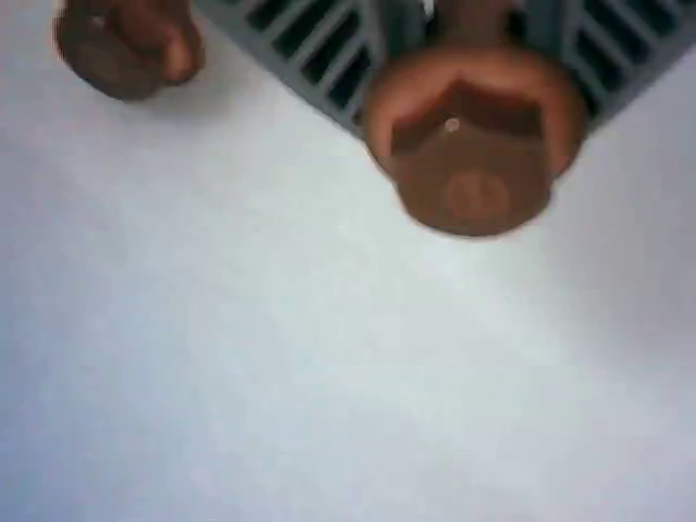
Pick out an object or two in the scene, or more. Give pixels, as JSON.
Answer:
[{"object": "copper bolt", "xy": [470, 147]}]

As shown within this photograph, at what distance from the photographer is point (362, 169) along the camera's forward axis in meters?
0.167

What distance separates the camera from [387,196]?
171 mm
